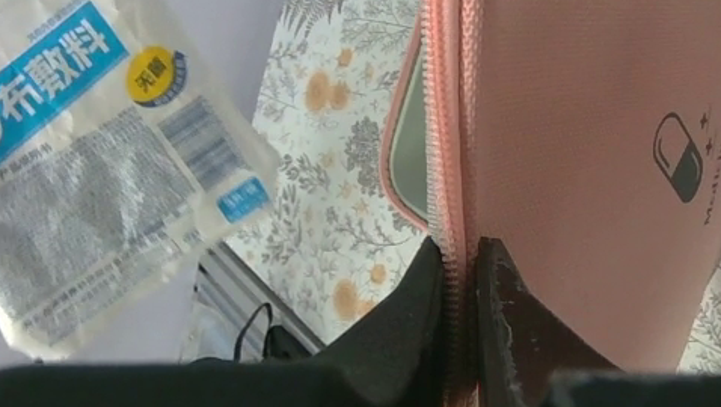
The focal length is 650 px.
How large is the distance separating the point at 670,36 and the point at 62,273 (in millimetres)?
186

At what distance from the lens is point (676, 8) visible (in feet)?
0.57

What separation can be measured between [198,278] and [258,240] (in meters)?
0.15

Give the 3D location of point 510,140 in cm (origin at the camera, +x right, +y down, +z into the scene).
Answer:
(3.2, -1.3, 13.6)

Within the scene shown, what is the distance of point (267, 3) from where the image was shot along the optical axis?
0.81 m

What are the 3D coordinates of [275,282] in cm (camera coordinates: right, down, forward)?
(-9.0, 8.6, 74.9)

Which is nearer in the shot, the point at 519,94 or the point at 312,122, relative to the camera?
the point at 519,94

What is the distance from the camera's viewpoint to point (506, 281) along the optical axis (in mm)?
109

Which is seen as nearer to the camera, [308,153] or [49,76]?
[49,76]

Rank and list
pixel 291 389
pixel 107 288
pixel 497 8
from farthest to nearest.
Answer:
pixel 107 288 > pixel 497 8 > pixel 291 389

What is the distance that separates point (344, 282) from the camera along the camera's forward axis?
648mm

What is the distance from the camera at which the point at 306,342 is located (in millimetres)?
695

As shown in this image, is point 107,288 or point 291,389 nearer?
point 291,389

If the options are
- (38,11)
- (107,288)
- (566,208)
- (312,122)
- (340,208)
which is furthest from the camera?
(312,122)

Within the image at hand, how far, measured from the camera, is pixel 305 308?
2.298 ft

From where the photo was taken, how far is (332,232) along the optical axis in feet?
2.19

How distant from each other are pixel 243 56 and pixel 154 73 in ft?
2.10

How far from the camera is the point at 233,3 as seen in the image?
783 millimetres

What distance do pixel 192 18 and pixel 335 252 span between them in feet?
1.06

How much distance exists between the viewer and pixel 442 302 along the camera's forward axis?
0.10m

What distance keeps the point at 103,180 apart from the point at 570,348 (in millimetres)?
150

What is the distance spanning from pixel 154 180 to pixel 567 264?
0.396ft

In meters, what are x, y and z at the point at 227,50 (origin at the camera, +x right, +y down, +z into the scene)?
(-0.155, -0.183, 0.801)
